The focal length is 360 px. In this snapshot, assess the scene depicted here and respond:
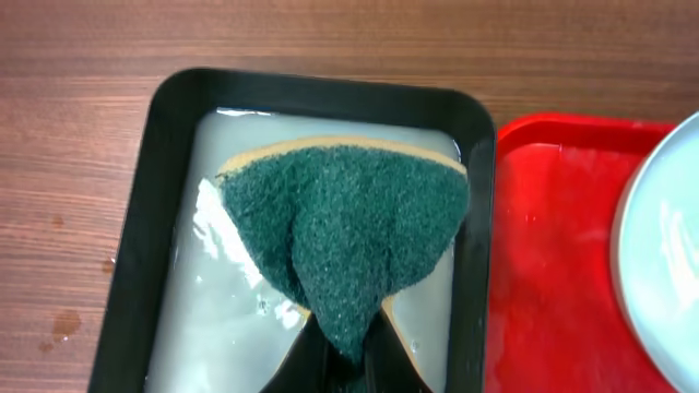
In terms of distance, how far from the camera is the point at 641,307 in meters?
0.203

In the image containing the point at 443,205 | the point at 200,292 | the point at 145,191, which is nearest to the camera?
the point at 443,205

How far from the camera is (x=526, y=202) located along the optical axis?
21.7 centimetres

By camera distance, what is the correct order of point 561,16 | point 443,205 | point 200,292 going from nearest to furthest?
point 443,205 → point 200,292 → point 561,16

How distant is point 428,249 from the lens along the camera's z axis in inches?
3.21

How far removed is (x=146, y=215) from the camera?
195mm

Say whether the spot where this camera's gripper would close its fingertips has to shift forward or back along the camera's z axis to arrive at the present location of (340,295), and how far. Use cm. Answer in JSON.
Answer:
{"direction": "back", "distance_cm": 1.8}

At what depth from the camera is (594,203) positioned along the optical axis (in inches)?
8.47

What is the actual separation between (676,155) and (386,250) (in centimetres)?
22.2

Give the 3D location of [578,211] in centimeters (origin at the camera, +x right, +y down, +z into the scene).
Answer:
(13.9, 0.8, 21.5)

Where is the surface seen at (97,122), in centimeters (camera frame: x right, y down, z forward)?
(-17.3, -5.1, 24.1)

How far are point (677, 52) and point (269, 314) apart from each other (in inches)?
12.35

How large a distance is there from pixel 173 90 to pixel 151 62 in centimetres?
7.1

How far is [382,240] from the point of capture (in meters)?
0.079

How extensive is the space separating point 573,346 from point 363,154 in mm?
201

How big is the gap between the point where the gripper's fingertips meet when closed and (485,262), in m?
0.105

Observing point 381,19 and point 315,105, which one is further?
point 381,19

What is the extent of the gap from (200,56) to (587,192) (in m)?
0.270

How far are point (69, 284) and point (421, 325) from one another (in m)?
0.220

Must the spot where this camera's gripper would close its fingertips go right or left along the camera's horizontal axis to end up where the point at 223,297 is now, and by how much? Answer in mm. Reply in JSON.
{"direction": "left", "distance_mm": 76}

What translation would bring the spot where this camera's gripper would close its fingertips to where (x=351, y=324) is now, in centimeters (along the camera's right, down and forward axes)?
(0.1, -0.6, -1.7)

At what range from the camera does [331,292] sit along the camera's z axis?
78 millimetres

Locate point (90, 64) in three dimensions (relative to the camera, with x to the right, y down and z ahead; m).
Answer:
(-0.185, -0.094, 0.249)

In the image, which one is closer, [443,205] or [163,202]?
[443,205]

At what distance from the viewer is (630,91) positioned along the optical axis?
0.230m

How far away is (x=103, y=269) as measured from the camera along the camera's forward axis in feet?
0.730
